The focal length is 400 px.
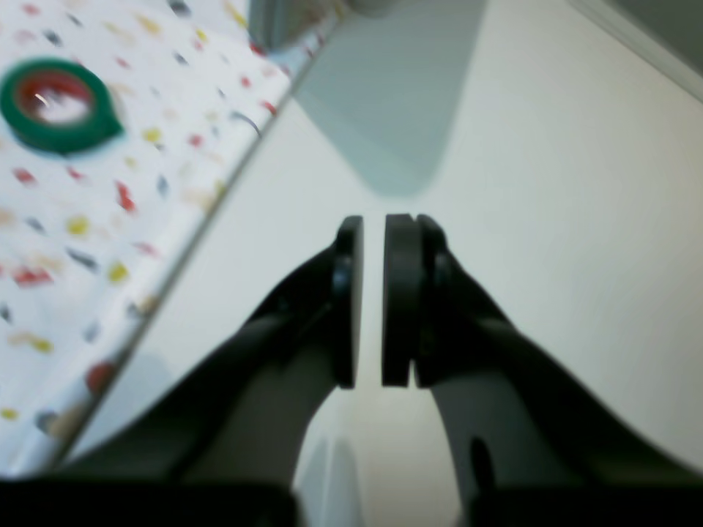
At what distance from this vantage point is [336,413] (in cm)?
24.6

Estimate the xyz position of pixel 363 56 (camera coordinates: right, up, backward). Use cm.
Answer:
(1.2, 19.1, -36.9)

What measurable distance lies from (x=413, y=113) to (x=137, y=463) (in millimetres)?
356

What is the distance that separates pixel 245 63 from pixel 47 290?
0.654 feet

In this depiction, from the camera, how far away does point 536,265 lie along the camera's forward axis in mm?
322

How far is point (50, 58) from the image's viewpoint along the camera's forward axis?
0.26 metres

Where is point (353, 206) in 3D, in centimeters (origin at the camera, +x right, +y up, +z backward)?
(0.2, 4.4, -30.8)

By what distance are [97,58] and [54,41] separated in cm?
2.6

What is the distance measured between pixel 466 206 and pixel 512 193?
52 mm

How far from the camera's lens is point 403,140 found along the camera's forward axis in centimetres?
34.3

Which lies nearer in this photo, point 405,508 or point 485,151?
point 405,508

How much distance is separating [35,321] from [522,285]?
0.31 meters

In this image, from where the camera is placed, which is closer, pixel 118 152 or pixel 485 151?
pixel 118 152

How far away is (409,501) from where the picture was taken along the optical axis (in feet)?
0.76

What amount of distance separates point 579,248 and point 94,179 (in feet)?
1.20

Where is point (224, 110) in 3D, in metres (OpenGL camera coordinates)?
(-0.086, 0.105, -0.285)

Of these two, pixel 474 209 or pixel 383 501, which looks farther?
pixel 474 209

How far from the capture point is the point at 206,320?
0.832ft

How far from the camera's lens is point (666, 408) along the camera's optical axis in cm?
28.8

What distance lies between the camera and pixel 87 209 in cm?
23.9

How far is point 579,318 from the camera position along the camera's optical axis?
30.8 cm
